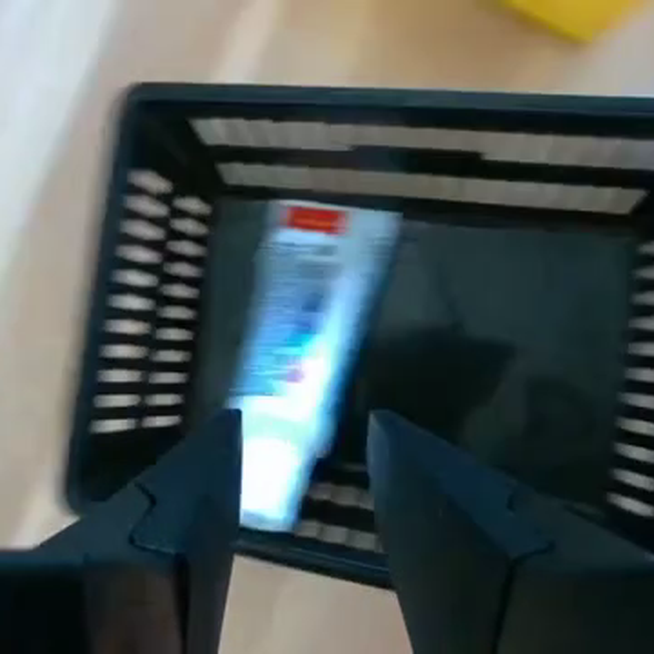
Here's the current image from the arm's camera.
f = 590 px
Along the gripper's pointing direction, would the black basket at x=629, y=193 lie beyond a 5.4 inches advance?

no

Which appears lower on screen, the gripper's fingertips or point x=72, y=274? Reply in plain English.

In the picture, the gripper's fingertips appear lower than point x=72, y=274.

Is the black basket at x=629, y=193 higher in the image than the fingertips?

Yes.

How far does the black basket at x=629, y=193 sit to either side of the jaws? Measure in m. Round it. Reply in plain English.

Centering the tool tip on the black basket at x=629, y=193 calls for a sideways translation of 0.09 meters right.

